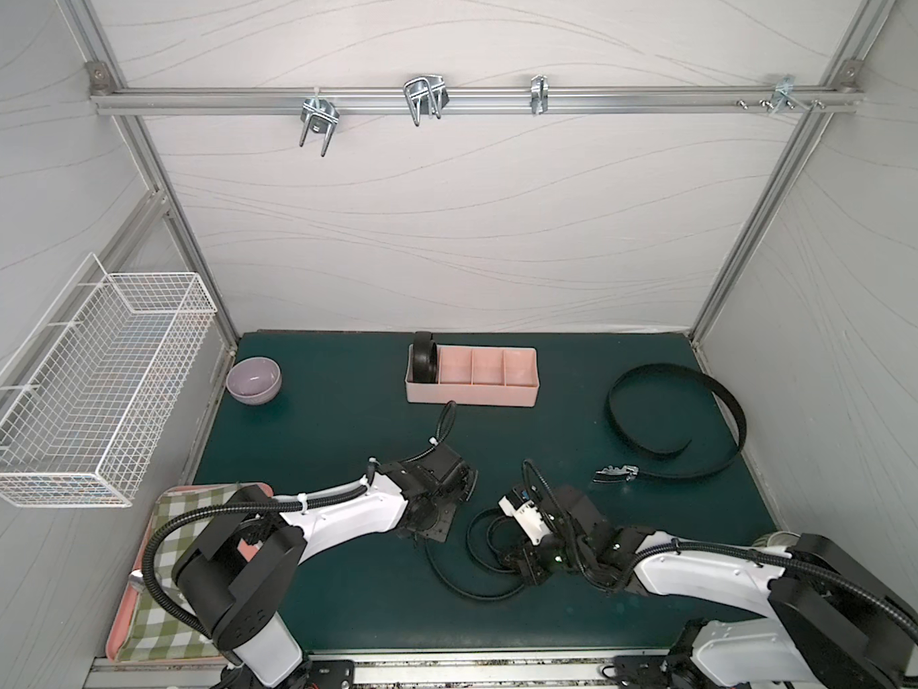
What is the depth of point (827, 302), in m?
0.861
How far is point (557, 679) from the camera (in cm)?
77.1
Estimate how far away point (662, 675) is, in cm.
75.6
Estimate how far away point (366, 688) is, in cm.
76.0
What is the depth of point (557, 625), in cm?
81.3
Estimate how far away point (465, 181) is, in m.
0.954
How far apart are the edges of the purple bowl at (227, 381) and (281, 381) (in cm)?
12.3
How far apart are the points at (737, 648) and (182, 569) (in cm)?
61.8
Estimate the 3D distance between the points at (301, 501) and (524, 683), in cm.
51.4
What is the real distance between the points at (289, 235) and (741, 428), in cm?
104.9
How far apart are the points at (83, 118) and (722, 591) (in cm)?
110.4
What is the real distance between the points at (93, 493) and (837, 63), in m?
1.250
